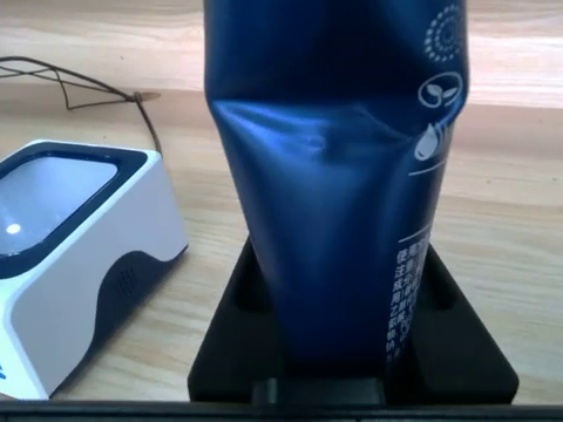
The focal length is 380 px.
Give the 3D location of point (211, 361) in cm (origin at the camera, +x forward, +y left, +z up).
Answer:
(7.0, 1.2, -2.7)

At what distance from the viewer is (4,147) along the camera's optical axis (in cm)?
42.5

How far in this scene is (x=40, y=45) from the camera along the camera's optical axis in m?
0.583

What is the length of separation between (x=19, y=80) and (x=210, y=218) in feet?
1.882

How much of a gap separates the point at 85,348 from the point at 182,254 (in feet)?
0.267

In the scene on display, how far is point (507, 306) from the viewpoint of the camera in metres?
0.182

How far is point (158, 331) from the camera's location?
19.2cm

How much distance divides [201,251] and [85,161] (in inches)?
3.22

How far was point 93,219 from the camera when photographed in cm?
16.9

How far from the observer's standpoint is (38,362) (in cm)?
15.1

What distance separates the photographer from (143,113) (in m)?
0.463

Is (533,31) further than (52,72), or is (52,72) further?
(52,72)

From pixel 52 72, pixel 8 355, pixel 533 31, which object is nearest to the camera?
pixel 8 355

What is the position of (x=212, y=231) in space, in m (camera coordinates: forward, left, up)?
(0.259, 0.045, -0.014)

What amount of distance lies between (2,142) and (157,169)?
33.7cm

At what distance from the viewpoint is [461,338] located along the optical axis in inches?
2.83

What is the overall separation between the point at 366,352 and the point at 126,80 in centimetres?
59.2

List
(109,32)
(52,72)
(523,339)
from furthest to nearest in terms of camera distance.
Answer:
(52,72), (109,32), (523,339)

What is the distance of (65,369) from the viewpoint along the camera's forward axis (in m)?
0.163

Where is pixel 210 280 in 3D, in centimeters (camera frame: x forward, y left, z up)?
(21.8, 3.9, -3.9)

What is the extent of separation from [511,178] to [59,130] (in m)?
0.462

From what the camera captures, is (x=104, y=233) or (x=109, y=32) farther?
(x=109, y=32)
